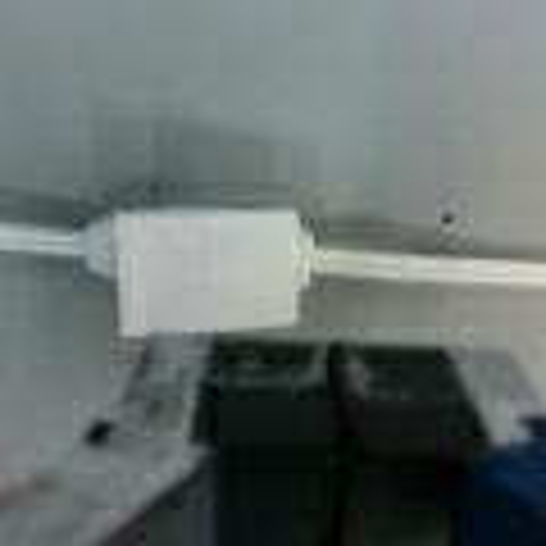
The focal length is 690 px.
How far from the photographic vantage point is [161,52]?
173mm

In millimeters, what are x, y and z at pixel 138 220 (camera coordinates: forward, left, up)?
(158, 36, 17)

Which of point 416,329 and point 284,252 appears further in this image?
point 416,329

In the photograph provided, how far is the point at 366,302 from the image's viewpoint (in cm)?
19.7

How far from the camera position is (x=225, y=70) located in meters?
0.175

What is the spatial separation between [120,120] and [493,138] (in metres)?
0.097

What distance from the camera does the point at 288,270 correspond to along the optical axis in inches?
6.47

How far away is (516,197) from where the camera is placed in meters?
0.187

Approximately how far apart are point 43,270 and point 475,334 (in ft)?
0.404

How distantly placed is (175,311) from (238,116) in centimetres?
5.4

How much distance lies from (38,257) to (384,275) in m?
0.094

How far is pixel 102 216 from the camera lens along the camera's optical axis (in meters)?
0.181

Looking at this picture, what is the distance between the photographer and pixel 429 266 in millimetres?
186

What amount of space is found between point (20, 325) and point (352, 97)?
0.111 metres

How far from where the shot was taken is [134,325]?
162mm

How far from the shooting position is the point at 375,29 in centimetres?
17.3

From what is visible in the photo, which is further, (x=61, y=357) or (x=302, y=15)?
(x=61, y=357)

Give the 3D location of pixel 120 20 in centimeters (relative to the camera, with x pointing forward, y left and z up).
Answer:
(17.0, 4.2, 6.7)

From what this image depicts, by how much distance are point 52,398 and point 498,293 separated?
0.437 feet

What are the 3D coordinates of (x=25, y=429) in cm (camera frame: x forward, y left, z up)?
(20.7, 8.0, -4.0)

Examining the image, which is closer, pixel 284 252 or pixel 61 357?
pixel 284 252
